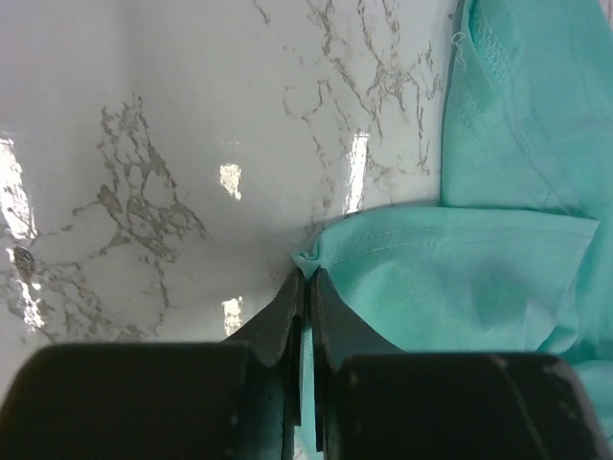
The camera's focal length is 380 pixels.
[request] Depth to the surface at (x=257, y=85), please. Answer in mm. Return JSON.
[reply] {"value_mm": 120}
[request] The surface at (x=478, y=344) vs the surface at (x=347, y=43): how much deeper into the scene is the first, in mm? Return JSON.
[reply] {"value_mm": 43}
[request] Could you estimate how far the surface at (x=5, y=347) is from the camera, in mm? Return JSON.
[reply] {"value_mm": 113}
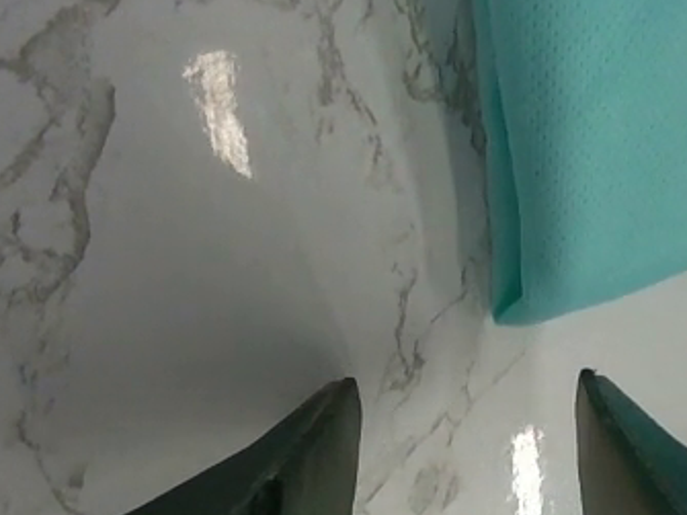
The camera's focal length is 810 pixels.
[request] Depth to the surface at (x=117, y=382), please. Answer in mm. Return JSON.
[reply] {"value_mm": 134}
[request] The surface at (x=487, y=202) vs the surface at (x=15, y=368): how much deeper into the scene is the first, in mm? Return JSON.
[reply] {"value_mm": 27}
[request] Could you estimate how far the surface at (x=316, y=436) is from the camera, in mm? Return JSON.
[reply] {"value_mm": 113}
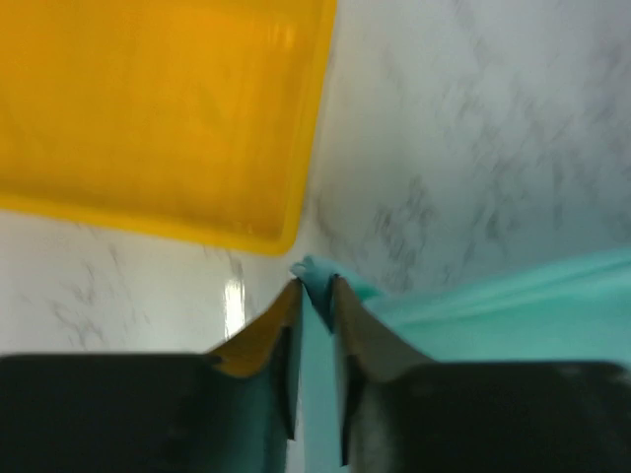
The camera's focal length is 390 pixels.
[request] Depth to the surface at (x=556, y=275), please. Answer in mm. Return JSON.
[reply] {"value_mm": 386}
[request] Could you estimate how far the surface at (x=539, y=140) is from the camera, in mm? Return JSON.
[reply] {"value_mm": 396}
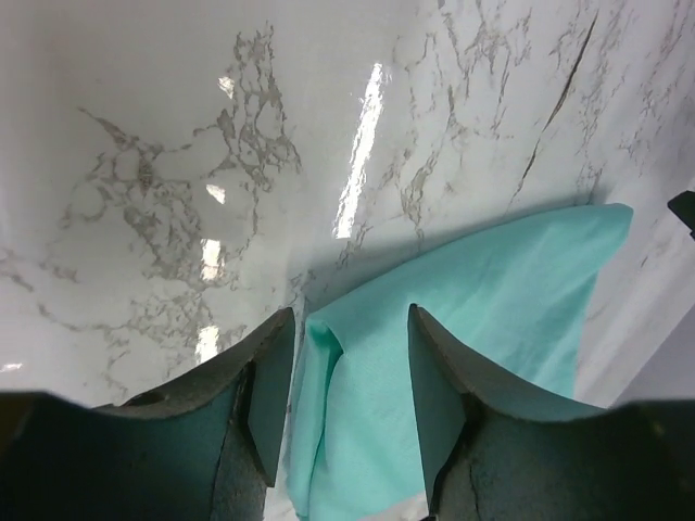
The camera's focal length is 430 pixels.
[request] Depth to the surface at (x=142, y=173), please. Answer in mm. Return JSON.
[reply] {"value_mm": 128}
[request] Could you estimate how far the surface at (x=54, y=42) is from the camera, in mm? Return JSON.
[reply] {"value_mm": 101}
